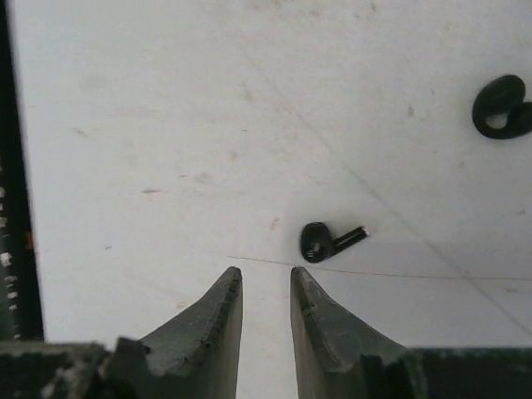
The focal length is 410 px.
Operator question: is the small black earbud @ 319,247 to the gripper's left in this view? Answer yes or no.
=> no
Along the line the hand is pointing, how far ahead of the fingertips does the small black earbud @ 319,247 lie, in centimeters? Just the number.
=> 2.7
